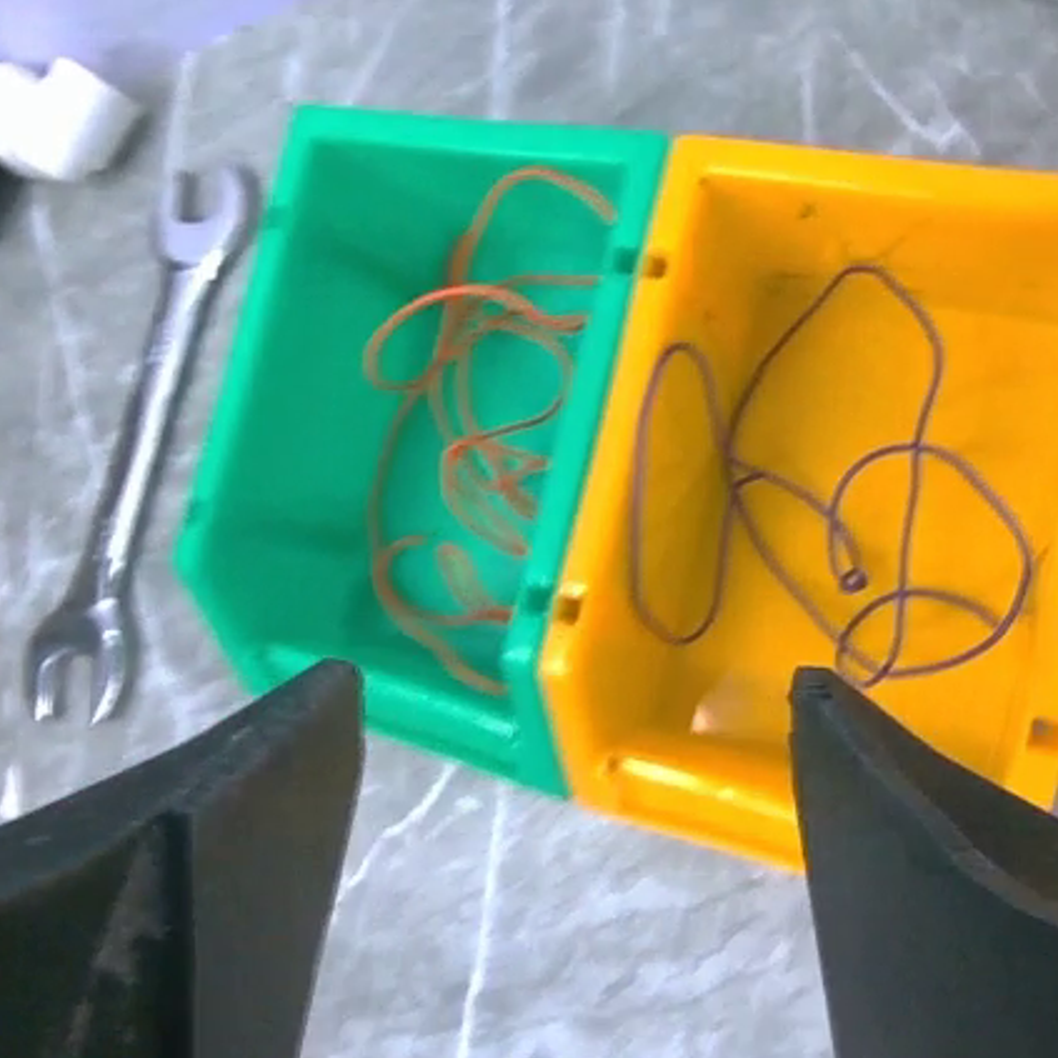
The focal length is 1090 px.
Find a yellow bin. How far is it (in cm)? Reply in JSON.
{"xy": [1031, 253], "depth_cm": 26.3}
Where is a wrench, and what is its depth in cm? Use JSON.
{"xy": [88, 629], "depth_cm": 41.7}
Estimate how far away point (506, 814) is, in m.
0.35
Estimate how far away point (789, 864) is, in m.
0.29
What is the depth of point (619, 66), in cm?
37.3
